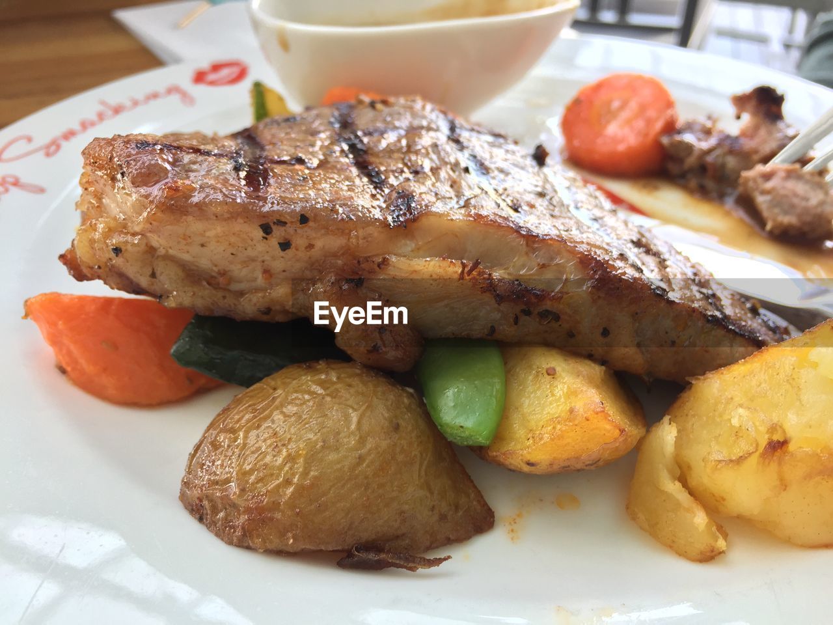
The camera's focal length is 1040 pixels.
**How far is the golden roasted potato @ (330, 469) from me, looking through this camera? Answer in centimetres.**
17.0

**What depth does the camera see the grilled meat fillet @ (401, 237) at? Answer in centimetres.**
18.3

**How distant is the golden roasted potato @ (330, 469) from the orange carrot round @ (118, 346)? Answer in centimetres.**
5.5

**Depth comparison between the orange carrot round @ (118, 346) and the piece of torn meat @ (725, 150): which is farther?**
piece of torn meat

